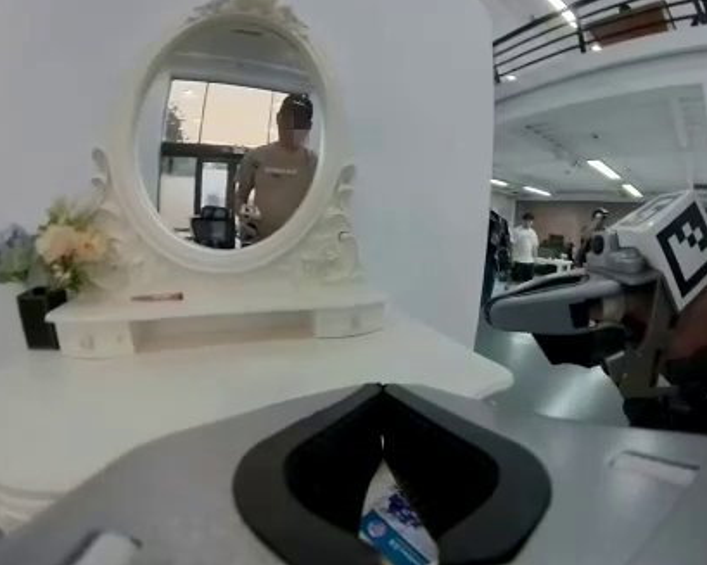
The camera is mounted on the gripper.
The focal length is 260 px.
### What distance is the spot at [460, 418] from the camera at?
7.6 centimetres

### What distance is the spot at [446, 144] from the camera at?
79.0 centimetres

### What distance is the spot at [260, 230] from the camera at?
63.8 centimetres

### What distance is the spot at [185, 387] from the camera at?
40.0 centimetres

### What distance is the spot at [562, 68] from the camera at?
168.5 centimetres

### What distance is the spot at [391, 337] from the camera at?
62.8 centimetres

